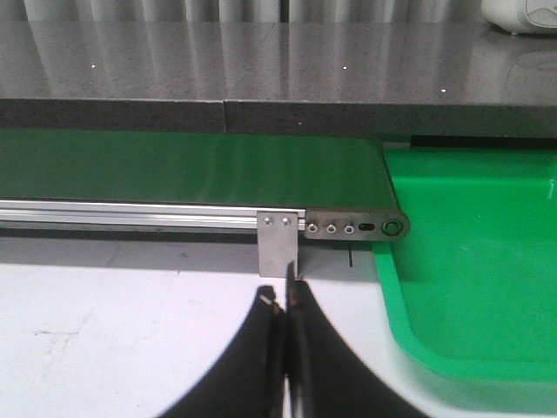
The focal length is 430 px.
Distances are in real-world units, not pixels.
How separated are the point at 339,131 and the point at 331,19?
67.3 centimetres

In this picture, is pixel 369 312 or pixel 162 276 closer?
pixel 369 312

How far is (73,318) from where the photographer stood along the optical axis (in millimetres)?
338

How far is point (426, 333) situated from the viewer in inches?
12.51

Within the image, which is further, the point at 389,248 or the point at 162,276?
the point at 162,276

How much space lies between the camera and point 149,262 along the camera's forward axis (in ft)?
1.301

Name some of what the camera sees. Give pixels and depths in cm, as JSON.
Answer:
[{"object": "green bin", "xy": [470, 262], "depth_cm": 38.6}]

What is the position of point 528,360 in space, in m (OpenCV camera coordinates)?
(0.173, 0.110, 0.296)

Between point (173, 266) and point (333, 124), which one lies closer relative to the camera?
point (173, 266)

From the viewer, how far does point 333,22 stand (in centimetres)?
107.2

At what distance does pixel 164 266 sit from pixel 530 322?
0.300m

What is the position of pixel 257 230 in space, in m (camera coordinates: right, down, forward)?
(-0.015, 0.026, 0.350)

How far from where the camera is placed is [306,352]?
7.9 cm

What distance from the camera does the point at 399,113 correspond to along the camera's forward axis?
495mm

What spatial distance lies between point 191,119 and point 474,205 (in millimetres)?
340

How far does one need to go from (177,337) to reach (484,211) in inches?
13.41

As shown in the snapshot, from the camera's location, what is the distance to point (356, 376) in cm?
7.1

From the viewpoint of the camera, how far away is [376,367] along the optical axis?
0.968 ft
